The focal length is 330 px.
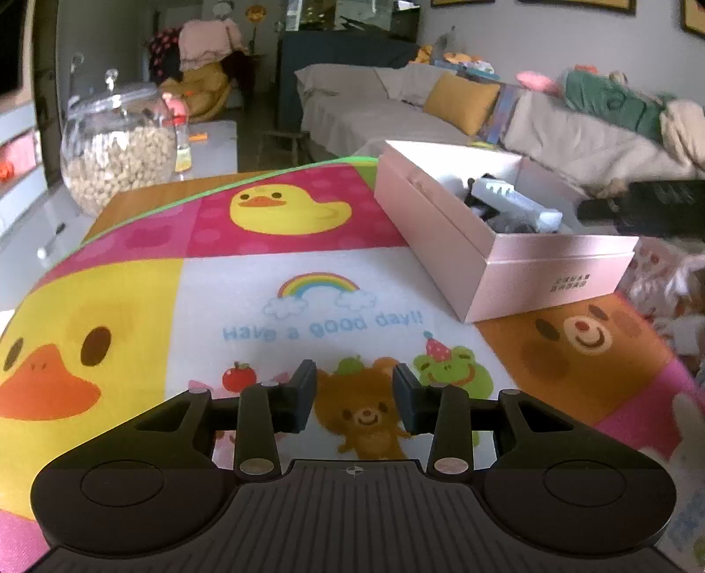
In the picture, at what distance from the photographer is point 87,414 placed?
0.402 ft

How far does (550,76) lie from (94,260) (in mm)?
1682

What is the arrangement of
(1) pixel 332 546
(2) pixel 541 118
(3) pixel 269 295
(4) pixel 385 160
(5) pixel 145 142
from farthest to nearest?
1. (2) pixel 541 118
2. (5) pixel 145 142
3. (4) pixel 385 160
4. (3) pixel 269 295
5. (1) pixel 332 546

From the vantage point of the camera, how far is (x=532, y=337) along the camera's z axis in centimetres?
20.8

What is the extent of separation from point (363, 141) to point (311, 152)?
0.743 meters

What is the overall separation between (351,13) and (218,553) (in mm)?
2832

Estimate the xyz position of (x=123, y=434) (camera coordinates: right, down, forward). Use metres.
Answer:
(-0.056, 0.035, 0.060)

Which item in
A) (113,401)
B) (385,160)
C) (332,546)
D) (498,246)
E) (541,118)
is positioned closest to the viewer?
(332,546)

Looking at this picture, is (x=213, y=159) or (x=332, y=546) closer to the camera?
(x=332, y=546)

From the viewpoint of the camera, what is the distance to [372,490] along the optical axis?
0.053 metres

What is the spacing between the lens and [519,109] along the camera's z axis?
3.399 feet

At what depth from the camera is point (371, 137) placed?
1.033 m

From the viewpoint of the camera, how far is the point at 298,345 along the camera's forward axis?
0.187 metres

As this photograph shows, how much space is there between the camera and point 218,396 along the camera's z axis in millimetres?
153

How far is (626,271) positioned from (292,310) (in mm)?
564

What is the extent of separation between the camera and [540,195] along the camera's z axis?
34.7 cm

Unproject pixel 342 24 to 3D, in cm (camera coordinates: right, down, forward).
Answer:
(-8.3, -194.4, 183.6)

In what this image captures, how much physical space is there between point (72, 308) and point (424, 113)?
1.611m

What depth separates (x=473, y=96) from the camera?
1.147 m

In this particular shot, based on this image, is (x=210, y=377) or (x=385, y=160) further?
(x=385, y=160)

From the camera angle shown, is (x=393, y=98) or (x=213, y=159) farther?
(x=393, y=98)

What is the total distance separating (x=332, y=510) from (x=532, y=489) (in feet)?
0.125

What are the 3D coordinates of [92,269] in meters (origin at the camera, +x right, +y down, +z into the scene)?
(-0.216, -0.018, 0.210)
